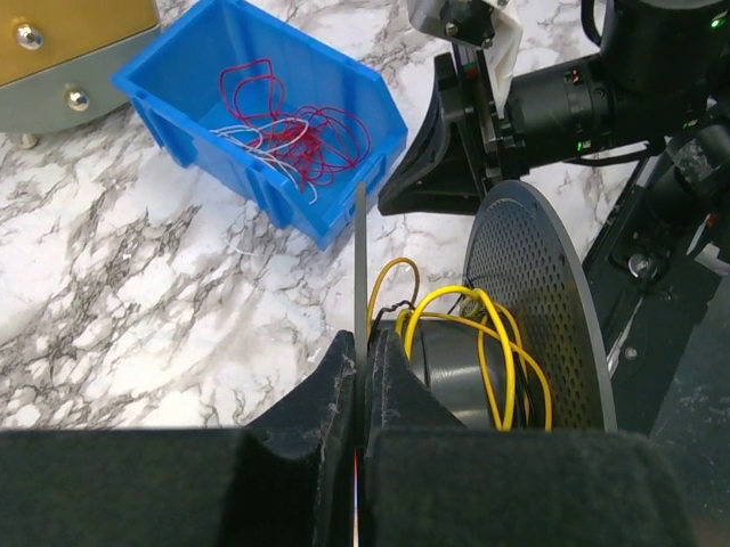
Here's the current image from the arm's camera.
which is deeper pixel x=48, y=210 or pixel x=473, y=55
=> I'd go with pixel x=48, y=210.
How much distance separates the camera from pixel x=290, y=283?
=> I'd say 513 mm.
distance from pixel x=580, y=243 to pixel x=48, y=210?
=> roughly 575 mm
